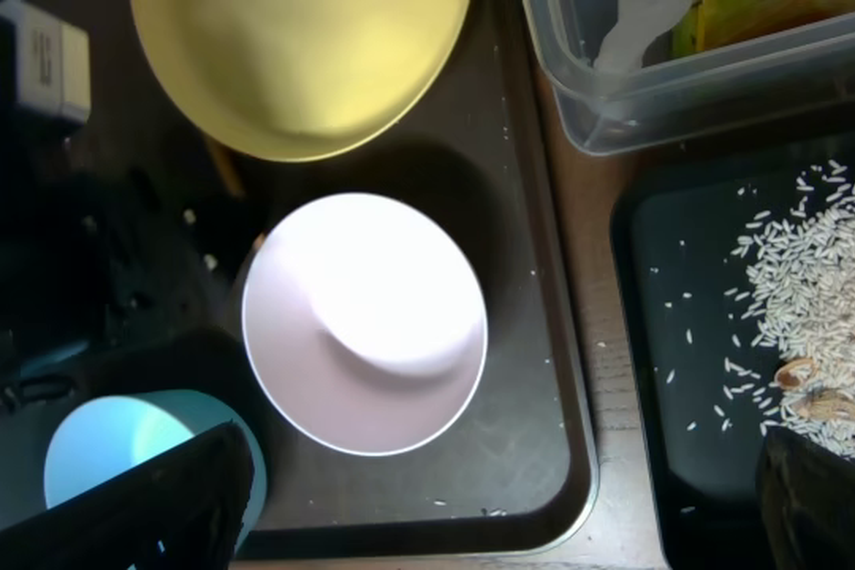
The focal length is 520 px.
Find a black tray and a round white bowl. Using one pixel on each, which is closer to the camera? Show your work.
Black tray: pixel (683, 205), depth ≈ 23.9 cm
Round white bowl: pixel (366, 317), depth ≈ 27.7 cm
Compare the depths: 23.9 < 27.7
Closer: black tray
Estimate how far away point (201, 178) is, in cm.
29.0
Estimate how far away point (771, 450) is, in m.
0.091
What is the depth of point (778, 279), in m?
0.234
